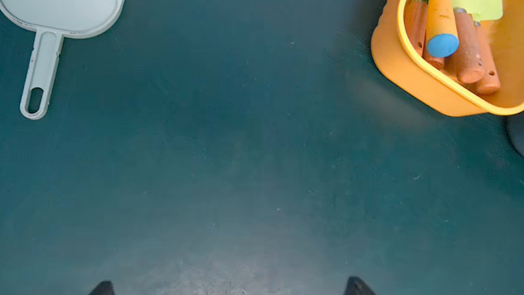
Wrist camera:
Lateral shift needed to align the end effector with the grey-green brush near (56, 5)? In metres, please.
Left by 0.165 metres.
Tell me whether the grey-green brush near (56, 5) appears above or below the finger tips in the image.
Above.
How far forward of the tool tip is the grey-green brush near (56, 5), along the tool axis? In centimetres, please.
Approx. 23.6 centimetres.
